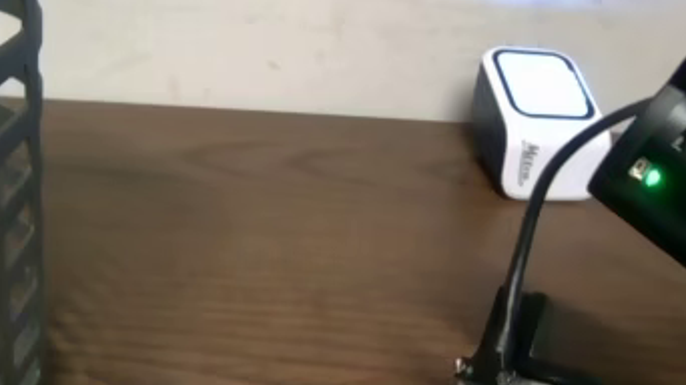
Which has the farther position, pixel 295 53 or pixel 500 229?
pixel 295 53

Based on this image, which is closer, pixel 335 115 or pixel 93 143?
pixel 93 143

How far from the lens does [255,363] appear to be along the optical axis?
0.330m

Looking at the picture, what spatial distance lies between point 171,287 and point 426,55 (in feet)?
1.055

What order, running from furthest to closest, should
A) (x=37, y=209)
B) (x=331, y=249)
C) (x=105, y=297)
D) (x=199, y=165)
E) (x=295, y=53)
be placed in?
(x=295, y=53)
(x=199, y=165)
(x=331, y=249)
(x=105, y=297)
(x=37, y=209)

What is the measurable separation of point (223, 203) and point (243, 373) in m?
0.160

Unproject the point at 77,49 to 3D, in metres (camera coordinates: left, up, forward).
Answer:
(0.222, 0.119, 0.551)

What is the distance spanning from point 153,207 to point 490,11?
0.329m

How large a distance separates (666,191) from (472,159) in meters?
0.362

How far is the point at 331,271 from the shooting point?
0.404 m

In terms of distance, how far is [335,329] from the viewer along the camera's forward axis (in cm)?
35.9

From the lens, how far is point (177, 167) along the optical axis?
1.616 feet

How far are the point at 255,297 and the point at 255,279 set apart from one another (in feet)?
0.056

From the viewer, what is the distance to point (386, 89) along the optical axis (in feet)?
1.946

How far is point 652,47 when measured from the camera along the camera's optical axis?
0.596 meters

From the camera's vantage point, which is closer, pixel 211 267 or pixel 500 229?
pixel 211 267

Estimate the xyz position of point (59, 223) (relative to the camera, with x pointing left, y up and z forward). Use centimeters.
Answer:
(18.1, -2.0, 41.5)

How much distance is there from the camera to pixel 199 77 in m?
0.571

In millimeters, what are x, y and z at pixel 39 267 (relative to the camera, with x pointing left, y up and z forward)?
(113, -28, 241)

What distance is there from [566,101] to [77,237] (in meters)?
0.365

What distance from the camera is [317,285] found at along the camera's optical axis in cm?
39.0

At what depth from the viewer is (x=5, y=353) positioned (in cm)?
22.1

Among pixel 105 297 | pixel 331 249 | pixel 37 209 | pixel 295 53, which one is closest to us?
pixel 37 209
